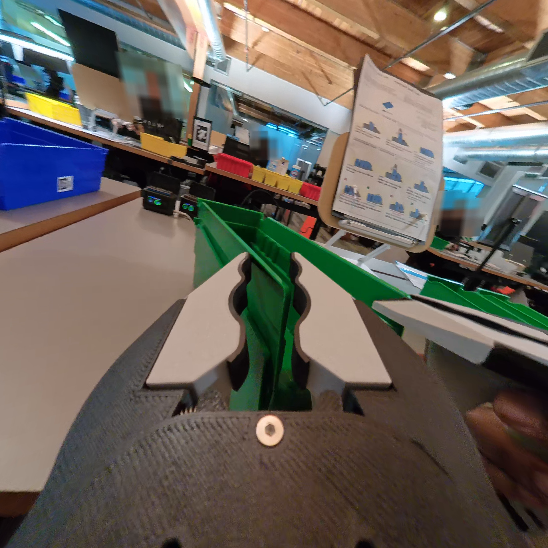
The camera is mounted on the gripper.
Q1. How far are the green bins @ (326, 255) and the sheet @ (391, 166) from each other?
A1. about 0.502 m

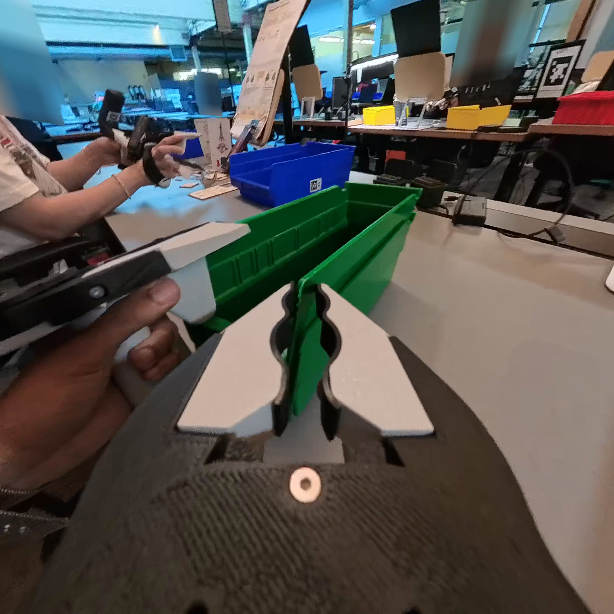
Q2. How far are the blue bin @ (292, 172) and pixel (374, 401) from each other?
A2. about 0.654 m

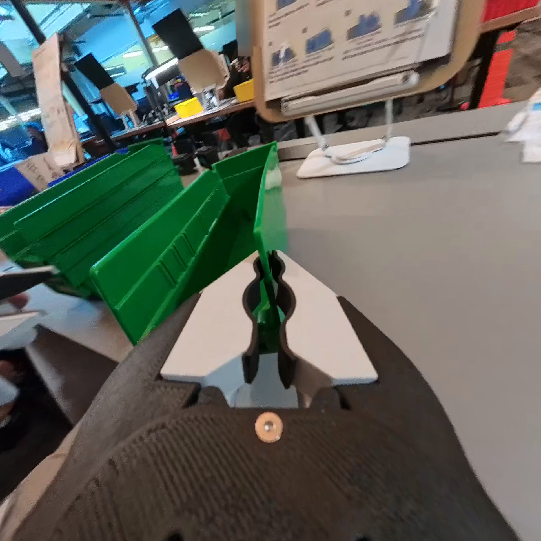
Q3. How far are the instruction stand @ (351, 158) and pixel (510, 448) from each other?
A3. about 0.506 m

